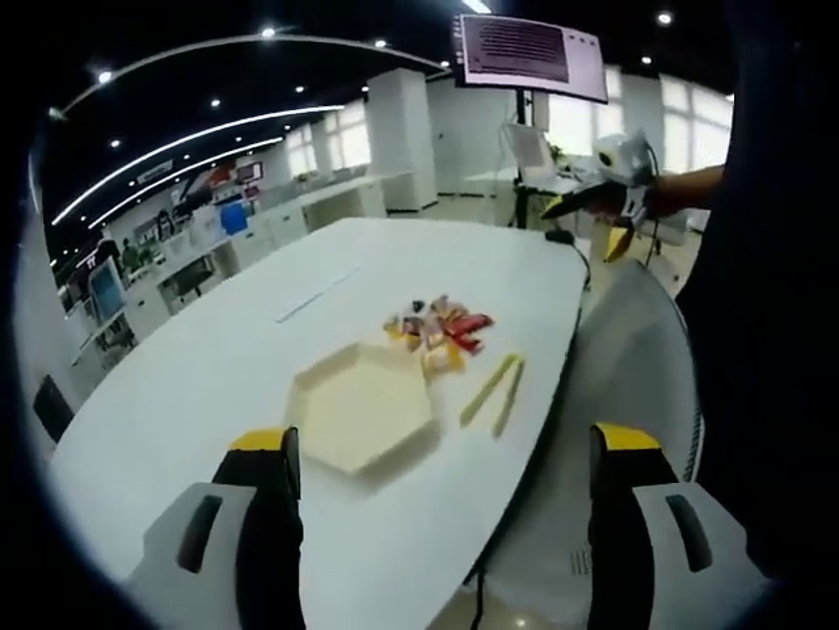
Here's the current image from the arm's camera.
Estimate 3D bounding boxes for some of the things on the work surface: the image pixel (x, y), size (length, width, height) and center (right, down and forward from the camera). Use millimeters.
beige hexagonal tray: [358, 403], [207, 184, 24], [-90, 119, 371] mm

